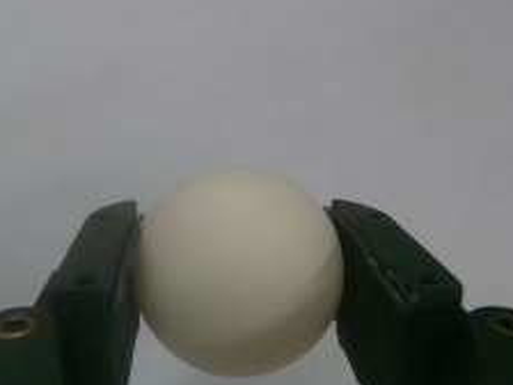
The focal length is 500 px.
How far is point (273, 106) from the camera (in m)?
0.277
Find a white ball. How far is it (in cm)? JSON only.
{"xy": [237, 260], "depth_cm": 7.7}
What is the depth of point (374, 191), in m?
0.258
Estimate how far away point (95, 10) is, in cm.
29.0
